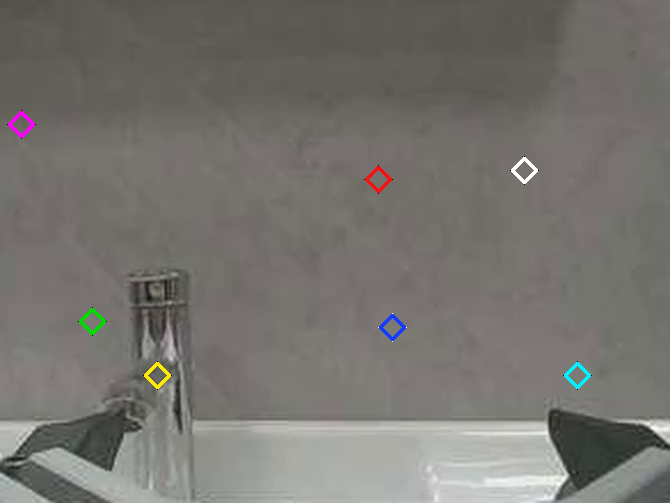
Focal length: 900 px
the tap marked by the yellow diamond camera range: 58 cm.
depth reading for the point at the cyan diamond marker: 70 cm.
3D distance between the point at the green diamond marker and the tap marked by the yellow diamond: 15 cm.
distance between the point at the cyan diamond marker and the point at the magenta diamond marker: 48 cm.
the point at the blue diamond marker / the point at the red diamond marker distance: 12 cm.
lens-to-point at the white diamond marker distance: 70 cm.
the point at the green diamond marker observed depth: 71 cm.
